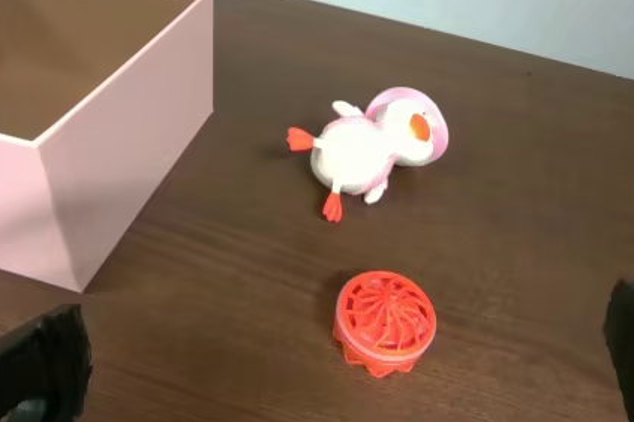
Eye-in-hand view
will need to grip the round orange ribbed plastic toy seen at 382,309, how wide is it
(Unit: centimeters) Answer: 4.9 centimeters
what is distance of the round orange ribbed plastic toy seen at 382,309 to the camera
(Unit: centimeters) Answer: 24.9 centimeters
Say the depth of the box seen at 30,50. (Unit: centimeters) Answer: 39.3 centimeters
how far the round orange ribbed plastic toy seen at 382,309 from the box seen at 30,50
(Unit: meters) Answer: 0.347 meters
